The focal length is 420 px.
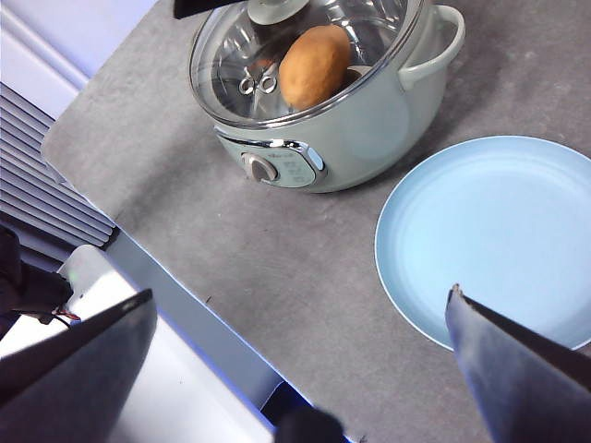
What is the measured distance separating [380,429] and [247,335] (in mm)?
159

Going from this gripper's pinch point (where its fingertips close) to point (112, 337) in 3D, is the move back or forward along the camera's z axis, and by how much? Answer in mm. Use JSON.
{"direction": "back", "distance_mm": 31}

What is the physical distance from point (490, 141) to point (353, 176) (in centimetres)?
12.9

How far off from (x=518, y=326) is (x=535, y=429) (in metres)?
0.03

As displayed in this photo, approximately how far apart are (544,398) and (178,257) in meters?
0.47

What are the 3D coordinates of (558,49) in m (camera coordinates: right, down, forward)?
(0.259, -0.173, 0.423)

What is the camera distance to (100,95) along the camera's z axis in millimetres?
758

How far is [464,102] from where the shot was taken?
0.44 metres

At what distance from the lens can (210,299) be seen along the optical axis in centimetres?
47.0

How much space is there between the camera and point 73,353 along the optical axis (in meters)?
0.09

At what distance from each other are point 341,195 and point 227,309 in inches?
6.95

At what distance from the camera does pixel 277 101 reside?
0.45 meters

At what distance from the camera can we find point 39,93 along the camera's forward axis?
1.31 metres

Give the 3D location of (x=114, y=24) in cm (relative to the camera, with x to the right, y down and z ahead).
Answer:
(-60.0, -62.6, 133.7)

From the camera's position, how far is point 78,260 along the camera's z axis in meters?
0.59

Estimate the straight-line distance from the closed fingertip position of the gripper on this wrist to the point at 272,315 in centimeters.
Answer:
30.6

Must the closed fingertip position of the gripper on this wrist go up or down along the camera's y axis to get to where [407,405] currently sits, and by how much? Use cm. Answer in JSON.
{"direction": "down", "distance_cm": 12.7}

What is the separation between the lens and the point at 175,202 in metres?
0.56

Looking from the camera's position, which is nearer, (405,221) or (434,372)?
(434,372)

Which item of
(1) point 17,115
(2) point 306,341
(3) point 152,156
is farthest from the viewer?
(1) point 17,115

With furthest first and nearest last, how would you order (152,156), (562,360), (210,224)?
1. (152,156)
2. (210,224)
3. (562,360)

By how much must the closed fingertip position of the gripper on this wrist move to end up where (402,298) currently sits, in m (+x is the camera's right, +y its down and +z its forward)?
(0.089, 0.044, 0.238)

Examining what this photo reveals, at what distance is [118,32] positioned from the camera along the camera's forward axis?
4.450ft

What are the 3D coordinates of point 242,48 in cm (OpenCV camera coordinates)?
(-6.7, -19.2, 46.6)

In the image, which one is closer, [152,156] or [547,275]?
[547,275]

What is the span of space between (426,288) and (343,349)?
0.310 feet

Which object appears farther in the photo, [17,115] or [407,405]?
[17,115]
